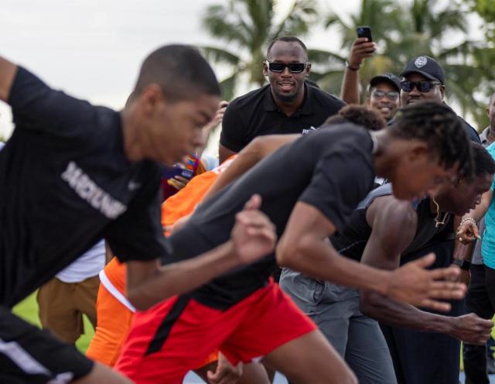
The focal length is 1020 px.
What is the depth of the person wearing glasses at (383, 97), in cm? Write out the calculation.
Edge pixels: (386, 73), (386, 121)
Physical size ≈ 38.7 cm
Apparent size = 121 - 73 = 48 px
Depth = focal length * physical size / apparent size = 1020 * 38.7 / 48 = 822.4 cm
